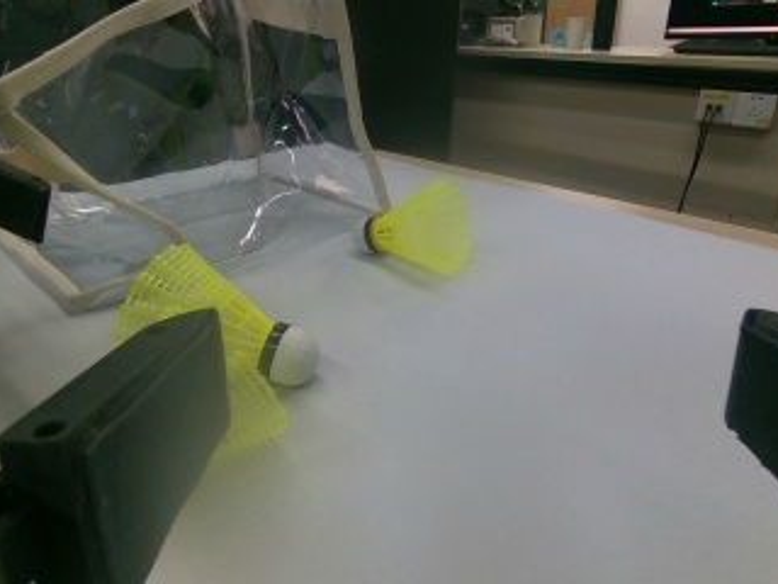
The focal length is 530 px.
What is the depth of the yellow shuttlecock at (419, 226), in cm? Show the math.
True size ~ 5.6 cm
Edges: (409, 261), (434, 182)
Apparent size = sqrt((434 - 409)**2 + (261 - 182)**2) = 83 px
Distance = focal length * true size / apparent size = 530 * 5.6 / 83 = 35.8 cm
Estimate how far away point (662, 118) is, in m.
1.411
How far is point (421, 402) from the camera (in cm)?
23.4
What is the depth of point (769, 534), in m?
0.174
